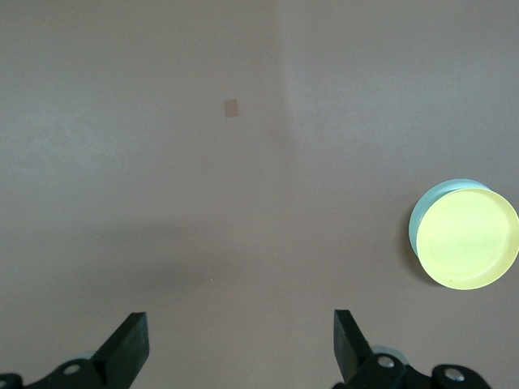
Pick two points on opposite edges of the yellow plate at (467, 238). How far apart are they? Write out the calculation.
True size ≈ 18.1 cm
Edges: (467, 189), (467, 288)
Apparent size = 288 - 189 = 99 px
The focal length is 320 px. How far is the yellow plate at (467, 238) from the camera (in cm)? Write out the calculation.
Depth = focal length * true size / apparent size = 320 * 18.1 / 99 = 58.5 cm
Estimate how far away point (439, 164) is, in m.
0.569
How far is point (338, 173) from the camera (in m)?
0.571
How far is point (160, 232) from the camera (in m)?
0.584
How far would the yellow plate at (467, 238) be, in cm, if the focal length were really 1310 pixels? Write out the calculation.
Depth = focal length * true size / apparent size = 1310 * 18.1 / 99 = 239.5 cm
